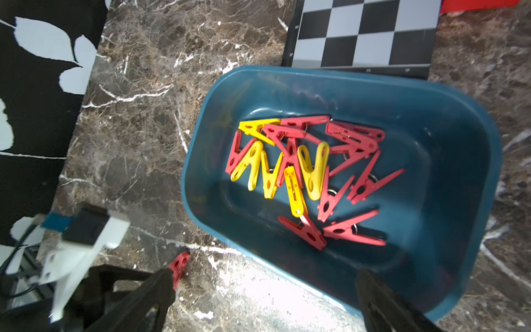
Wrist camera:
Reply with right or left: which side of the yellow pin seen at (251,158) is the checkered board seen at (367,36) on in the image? right
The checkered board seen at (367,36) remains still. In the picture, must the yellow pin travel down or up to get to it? up
